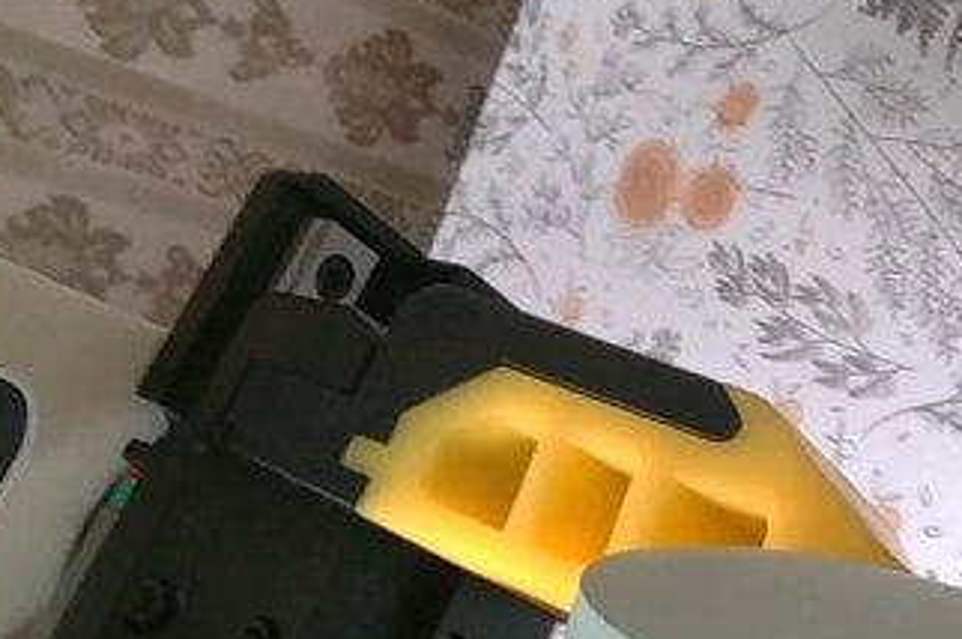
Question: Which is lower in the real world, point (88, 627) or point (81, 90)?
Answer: Point (81, 90).

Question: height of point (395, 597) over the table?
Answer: 254 mm.

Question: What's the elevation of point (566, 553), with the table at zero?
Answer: 266 mm.

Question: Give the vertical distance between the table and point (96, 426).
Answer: 292 mm.

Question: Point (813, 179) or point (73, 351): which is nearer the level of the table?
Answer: Point (813, 179).

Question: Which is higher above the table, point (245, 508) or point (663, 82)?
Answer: Point (245, 508).

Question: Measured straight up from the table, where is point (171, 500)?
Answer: 288 mm.

